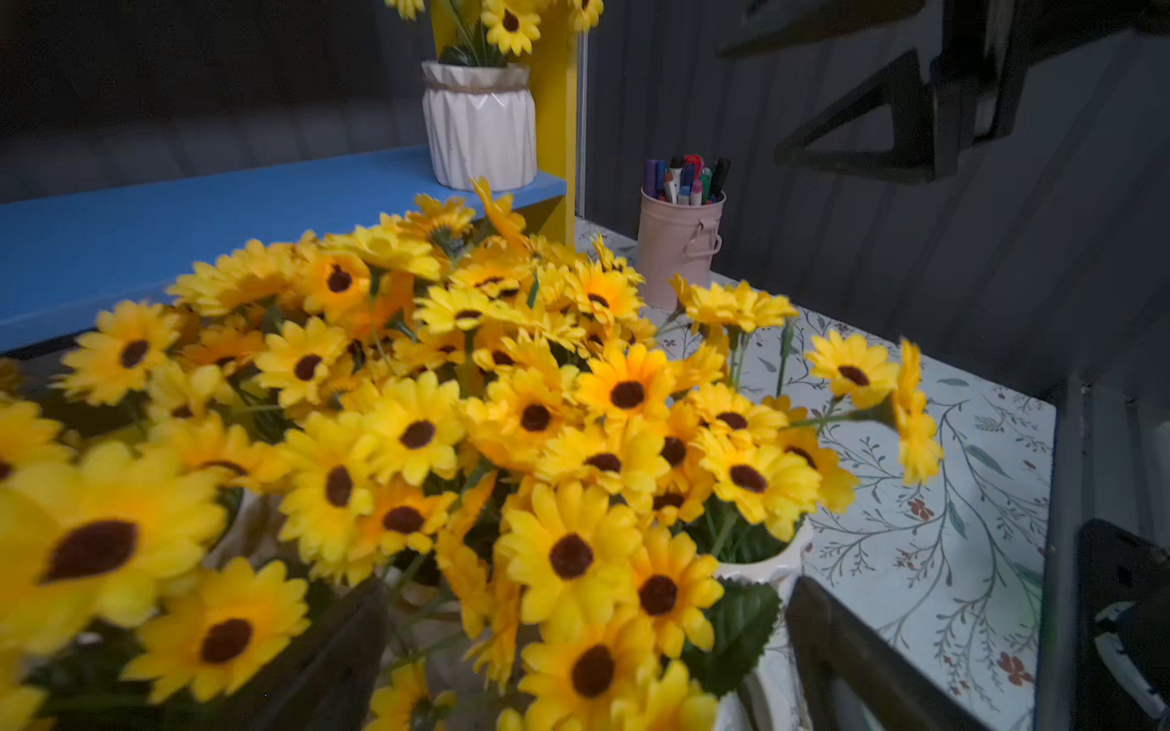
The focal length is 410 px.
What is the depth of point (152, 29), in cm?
38.1
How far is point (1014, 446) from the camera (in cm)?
34.1
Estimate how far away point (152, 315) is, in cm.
15.3
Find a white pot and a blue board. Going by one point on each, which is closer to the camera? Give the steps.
White pot: at (477, 102), depth ≈ 30.7 cm
Blue board: at (99, 247), depth ≈ 23.5 cm
Compare the depths: 23.5 < 30.7
Closer to the camera: blue board
